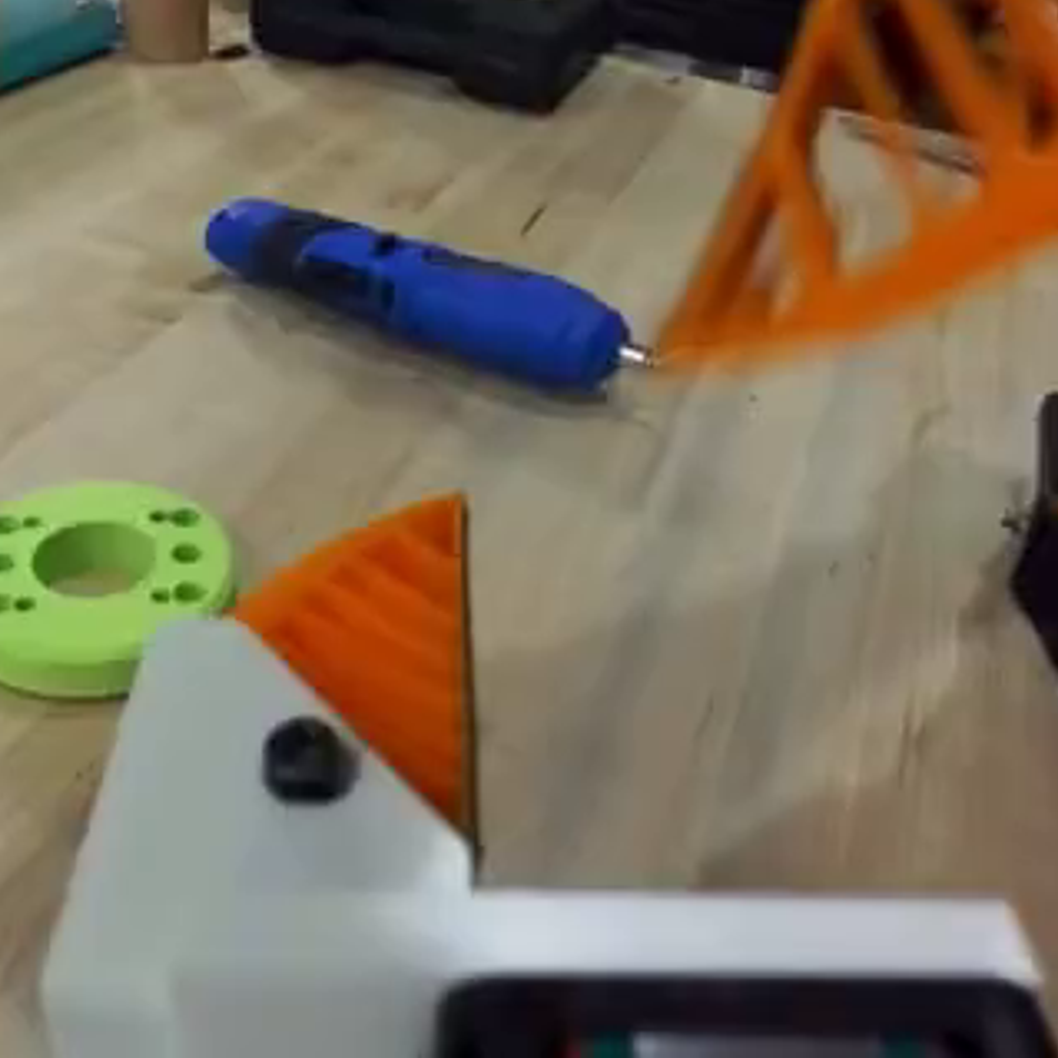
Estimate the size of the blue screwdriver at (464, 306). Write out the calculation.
Real size ≈ 21.6 cm
Opposite edges: (206, 225), (643, 363)
Size in the image = √((643 − 206)² + (363 − 225)²) = 458 px
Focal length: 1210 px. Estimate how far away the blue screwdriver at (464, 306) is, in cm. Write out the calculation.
Distance = focal length × real size / size in the image = 1210 × 21.6 / 458 = 57.1 cm
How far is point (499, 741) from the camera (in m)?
0.37
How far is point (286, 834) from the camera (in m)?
0.13
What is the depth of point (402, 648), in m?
0.16
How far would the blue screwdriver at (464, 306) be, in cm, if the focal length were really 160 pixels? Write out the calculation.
Distance = focal length × real size / size in the image = 160 × 21.6 / 458 = 7.5 cm
